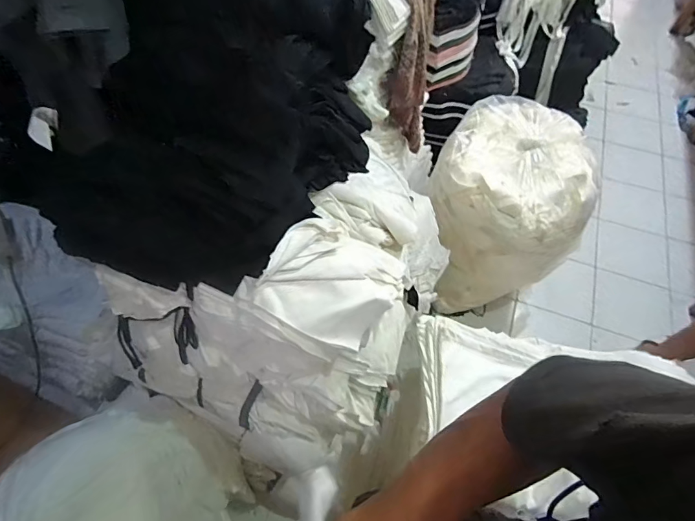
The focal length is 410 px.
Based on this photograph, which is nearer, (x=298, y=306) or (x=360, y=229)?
(x=298, y=306)

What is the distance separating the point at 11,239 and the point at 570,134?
5.457 feet

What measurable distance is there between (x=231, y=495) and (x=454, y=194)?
1.10 metres

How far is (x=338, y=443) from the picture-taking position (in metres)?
1.20

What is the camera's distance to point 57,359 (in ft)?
3.72

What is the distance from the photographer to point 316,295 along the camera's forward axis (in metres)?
0.69

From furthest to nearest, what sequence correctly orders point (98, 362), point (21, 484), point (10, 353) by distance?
point (10, 353), point (98, 362), point (21, 484)

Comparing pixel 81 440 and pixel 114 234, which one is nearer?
pixel 114 234

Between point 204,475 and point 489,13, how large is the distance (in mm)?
2159

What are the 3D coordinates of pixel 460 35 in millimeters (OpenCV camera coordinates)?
(438, -875, 1588)

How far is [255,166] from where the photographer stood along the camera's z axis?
638mm

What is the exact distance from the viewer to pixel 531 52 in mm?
1903

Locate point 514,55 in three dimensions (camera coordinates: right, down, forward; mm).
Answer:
(774, -950, 1893)

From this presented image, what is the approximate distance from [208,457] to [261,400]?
0.43 metres

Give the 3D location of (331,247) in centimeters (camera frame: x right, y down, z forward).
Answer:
(-2.8, -2.3, 71.2)

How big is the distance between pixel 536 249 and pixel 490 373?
519 millimetres

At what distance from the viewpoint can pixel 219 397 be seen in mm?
879

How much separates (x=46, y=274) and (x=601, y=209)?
225.9 centimetres

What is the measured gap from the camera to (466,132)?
4.373ft

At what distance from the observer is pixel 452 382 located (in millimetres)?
849

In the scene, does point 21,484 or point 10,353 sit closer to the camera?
point 21,484

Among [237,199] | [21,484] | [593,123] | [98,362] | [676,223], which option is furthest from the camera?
[593,123]

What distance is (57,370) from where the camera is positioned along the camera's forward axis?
1.16 meters
